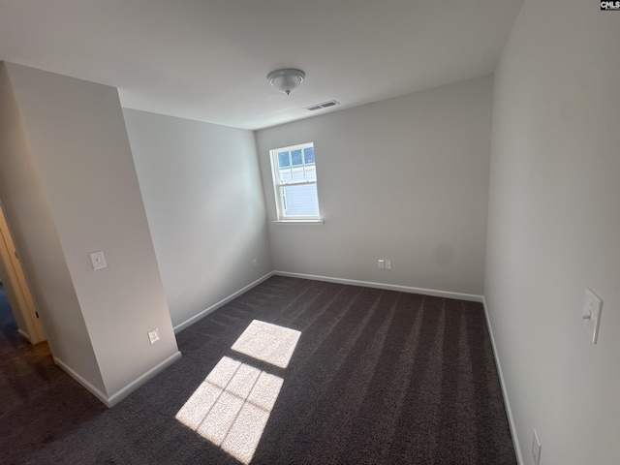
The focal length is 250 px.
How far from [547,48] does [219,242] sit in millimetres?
3349

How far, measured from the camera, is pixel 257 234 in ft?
13.2

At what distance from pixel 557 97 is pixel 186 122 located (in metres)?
3.19

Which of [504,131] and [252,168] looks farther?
[252,168]

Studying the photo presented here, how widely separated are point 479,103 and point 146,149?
3.39 meters

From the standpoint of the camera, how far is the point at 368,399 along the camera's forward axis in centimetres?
176

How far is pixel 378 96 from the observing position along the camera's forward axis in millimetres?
2770

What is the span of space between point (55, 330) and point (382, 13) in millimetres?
3511

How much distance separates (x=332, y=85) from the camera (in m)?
2.32

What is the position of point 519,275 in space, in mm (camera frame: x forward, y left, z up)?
(1421, -1204, -247)

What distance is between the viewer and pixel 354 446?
146cm

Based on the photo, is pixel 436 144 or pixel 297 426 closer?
pixel 297 426

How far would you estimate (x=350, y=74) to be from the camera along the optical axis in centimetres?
210

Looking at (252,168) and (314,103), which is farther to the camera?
(252,168)

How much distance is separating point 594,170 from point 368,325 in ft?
7.43

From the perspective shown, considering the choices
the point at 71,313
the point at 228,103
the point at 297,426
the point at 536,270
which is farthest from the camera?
the point at 228,103

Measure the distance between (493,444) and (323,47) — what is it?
2.63 metres

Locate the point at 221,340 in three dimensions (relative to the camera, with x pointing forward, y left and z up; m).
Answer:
(2.62, 0.94, -1.14)

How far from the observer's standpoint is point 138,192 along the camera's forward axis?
209cm

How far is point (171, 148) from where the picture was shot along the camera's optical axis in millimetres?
2766

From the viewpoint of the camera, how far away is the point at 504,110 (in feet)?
6.17

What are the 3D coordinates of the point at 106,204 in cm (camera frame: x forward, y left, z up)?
(189, 156, 21)

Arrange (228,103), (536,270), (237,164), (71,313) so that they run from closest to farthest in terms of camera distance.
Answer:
(536,270), (71,313), (228,103), (237,164)
